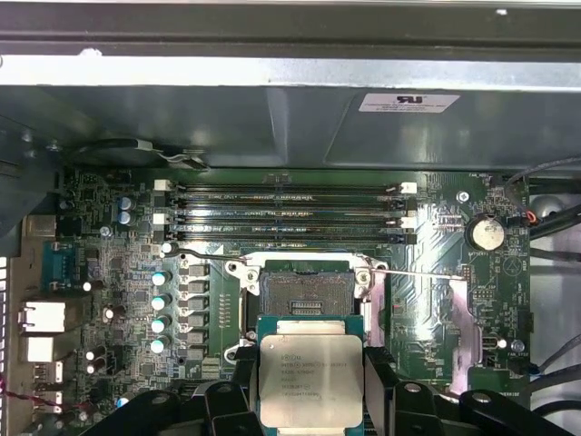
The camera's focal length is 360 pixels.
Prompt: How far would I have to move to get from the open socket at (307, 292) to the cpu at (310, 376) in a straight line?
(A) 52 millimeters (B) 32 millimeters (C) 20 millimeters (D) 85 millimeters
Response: (D)

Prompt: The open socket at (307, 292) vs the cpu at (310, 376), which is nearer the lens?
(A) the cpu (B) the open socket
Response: (A)

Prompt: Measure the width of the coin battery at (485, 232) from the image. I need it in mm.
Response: 24 millimeters.

